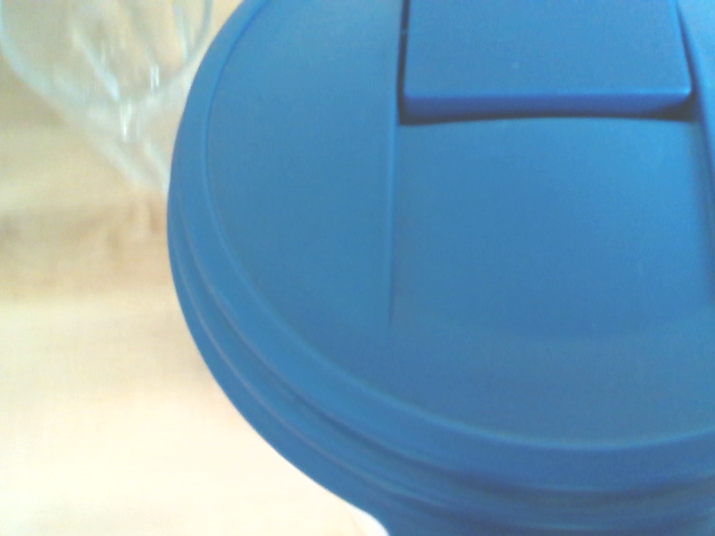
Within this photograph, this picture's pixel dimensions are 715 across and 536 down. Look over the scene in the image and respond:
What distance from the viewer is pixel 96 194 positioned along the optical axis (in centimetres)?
39.7

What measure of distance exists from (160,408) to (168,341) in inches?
1.42

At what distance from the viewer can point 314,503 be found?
1.173 feet

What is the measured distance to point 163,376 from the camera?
0.370 m

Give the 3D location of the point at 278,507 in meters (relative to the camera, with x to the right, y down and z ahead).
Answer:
(-0.042, 0.129, 0.356)

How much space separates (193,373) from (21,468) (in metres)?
0.099

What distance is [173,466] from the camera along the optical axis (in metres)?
0.358

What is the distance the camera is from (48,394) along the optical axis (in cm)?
36.9

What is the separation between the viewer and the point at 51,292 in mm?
384

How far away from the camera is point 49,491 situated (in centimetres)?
35.4

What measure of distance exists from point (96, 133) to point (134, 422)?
0.561 ft

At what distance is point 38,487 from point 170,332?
10.2cm

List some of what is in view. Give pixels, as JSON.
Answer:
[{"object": "glass", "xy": [117, 78]}, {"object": "blue lid", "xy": [447, 257]}]

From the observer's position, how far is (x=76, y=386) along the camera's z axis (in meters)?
0.370

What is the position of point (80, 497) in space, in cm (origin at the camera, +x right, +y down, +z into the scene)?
(-14.4, 12.2, 35.3)
